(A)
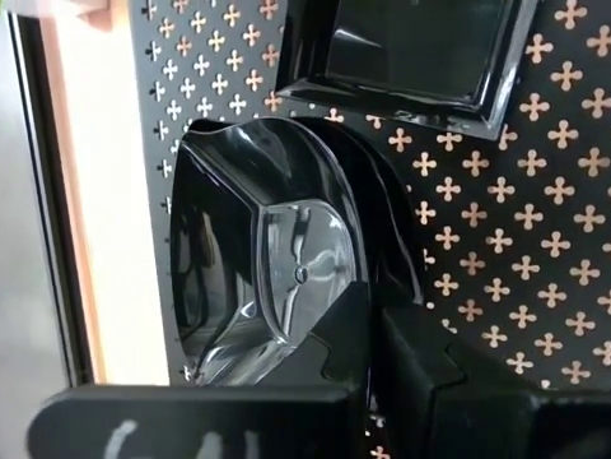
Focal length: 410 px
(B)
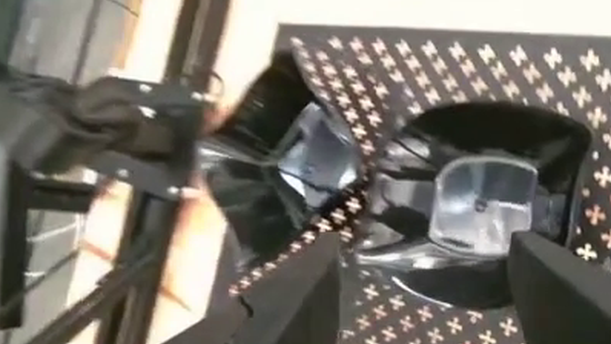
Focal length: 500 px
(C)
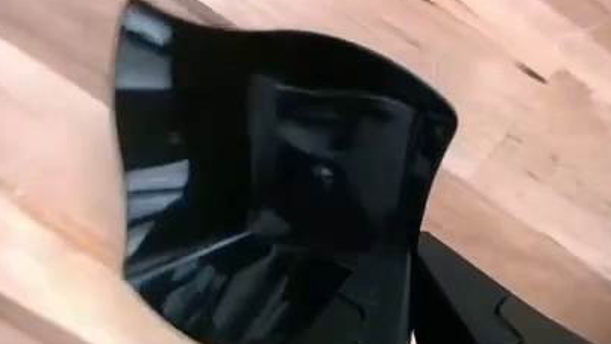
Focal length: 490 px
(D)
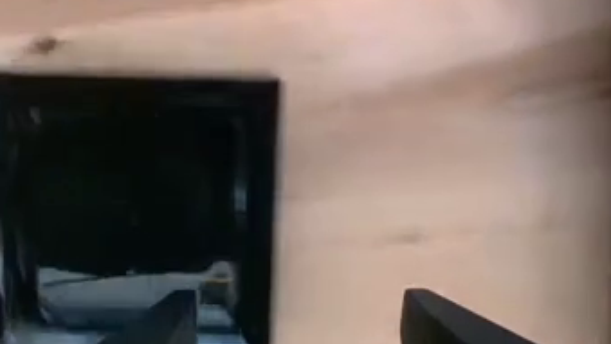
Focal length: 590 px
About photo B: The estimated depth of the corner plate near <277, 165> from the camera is 30.1 cm.
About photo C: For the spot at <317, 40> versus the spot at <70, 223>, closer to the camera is the spot at <317, 40>.
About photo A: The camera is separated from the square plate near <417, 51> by 11.6 cm.
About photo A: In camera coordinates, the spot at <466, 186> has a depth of 13.0 cm.
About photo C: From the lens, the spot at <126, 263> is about 17.7 cm away.
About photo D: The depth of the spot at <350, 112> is 13.3 cm.
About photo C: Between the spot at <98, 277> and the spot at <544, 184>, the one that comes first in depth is the spot at <544, 184>.
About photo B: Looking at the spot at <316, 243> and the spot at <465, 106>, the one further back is the spot at <465, 106>.
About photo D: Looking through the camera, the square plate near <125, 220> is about 12.9 cm away.
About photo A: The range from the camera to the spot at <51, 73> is 42.5 cm.
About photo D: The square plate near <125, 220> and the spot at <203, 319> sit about 3.0 cm from each other.
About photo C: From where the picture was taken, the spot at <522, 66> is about 13.8 cm away.
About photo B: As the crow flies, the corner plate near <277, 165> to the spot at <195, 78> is 33.0 cm.
